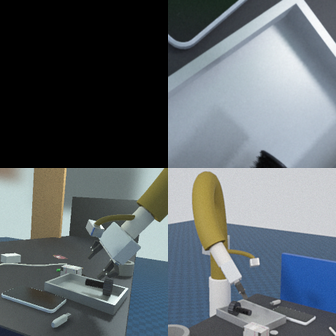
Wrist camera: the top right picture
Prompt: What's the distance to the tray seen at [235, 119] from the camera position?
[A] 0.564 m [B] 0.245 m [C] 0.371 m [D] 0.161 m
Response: [D]

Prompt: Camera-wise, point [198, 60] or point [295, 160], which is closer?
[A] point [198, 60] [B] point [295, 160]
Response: [A]

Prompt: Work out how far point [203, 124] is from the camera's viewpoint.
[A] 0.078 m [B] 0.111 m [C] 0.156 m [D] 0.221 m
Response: [C]

